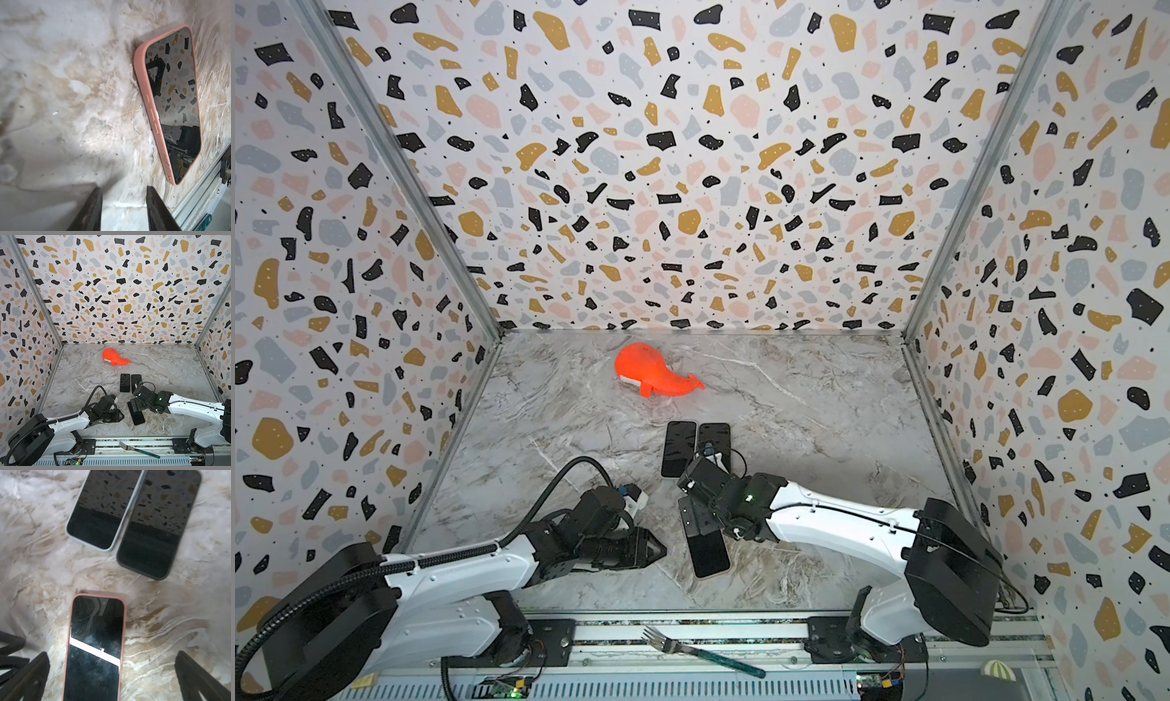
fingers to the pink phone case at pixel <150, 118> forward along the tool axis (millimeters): 41
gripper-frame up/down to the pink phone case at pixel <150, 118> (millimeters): up 39
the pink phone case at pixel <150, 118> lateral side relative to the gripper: right
